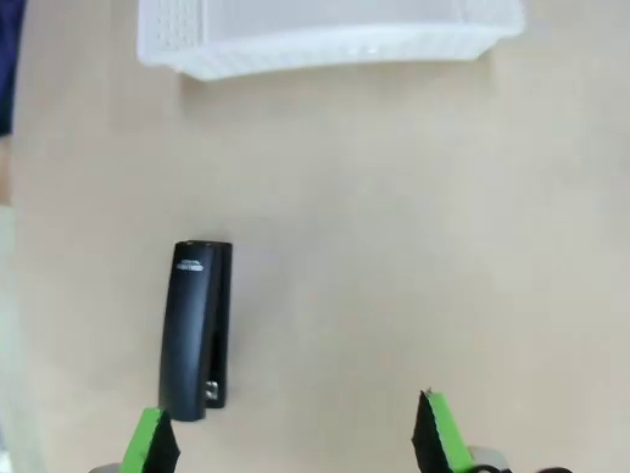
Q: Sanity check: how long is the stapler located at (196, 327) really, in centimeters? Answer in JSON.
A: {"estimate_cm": 11.3}
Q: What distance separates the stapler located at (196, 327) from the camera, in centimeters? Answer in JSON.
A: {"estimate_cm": 26.6}
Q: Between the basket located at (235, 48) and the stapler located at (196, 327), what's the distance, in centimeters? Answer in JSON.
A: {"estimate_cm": 16.5}
